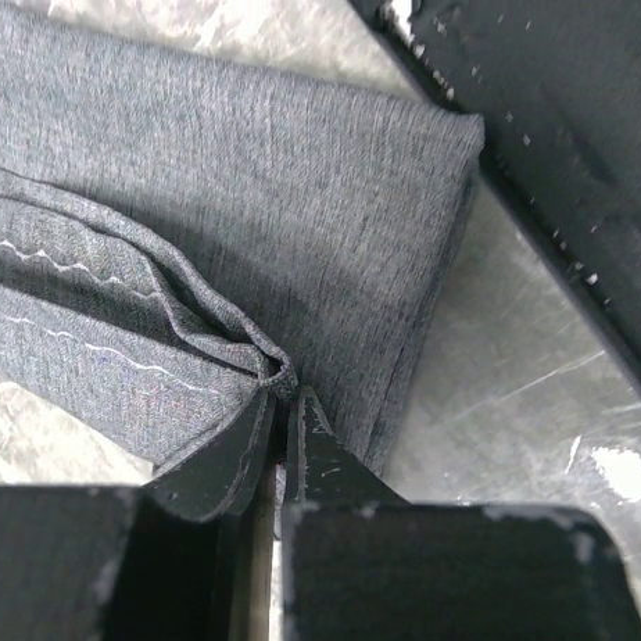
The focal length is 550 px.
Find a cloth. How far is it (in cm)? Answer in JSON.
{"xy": [315, 197], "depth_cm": 16.9}
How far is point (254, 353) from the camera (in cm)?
16.2
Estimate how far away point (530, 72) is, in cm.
14.3
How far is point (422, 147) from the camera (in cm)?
15.0
